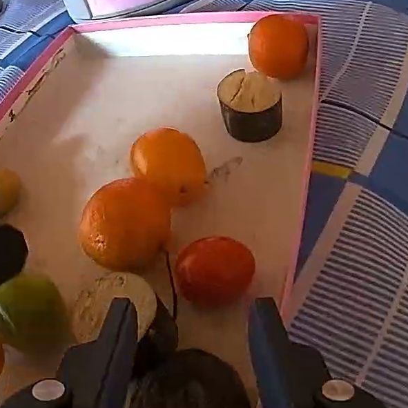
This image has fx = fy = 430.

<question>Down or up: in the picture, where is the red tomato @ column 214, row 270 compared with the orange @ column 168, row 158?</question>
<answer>down</answer>
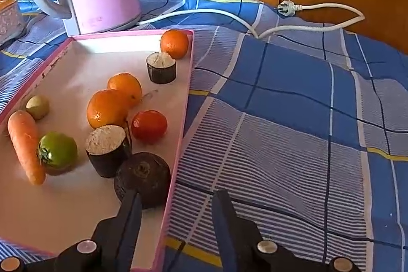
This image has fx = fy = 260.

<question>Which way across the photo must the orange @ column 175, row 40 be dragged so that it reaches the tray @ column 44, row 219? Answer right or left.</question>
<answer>left</answer>
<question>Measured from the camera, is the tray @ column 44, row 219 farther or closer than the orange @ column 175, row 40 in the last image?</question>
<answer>closer</answer>
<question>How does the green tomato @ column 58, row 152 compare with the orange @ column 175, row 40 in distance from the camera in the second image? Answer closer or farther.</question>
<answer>closer</answer>
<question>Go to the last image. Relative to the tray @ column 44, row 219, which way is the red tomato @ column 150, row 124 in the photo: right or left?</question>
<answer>right</answer>
